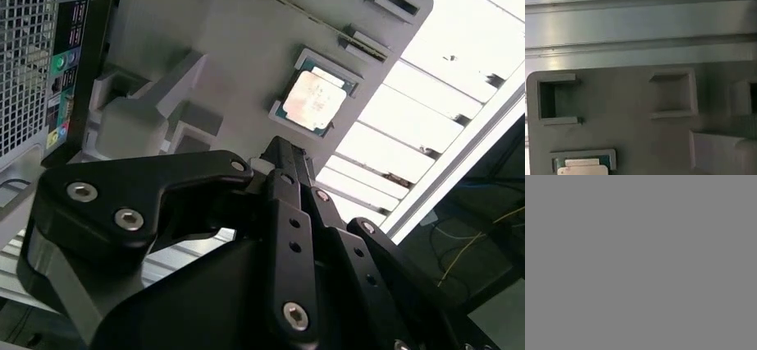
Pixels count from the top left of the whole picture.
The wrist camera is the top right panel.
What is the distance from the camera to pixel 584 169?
0.279 meters

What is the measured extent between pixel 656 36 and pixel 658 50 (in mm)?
13

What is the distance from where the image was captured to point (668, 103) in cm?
30.3

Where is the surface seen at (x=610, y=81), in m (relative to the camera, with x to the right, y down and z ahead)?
(-0.028, -0.005, 0.301)

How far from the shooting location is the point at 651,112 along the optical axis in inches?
11.86

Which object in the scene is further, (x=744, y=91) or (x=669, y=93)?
(x=669, y=93)

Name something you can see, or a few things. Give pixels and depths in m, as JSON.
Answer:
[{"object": "tray", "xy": [663, 144], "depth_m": 0.300}]

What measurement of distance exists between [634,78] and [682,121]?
57mm

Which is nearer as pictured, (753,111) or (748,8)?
(753,111)

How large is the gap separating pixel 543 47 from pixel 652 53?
0.098m

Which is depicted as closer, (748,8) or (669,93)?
(669,93)

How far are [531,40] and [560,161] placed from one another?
4.40 inches

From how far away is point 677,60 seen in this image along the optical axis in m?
0.314

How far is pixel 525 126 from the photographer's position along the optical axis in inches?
11.67

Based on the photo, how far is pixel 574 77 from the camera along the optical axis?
0.260m

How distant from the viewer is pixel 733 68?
31.3cm

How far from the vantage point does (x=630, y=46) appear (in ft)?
1.027

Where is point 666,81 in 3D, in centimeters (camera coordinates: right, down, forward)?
(2.2, -0.5, 30.4)
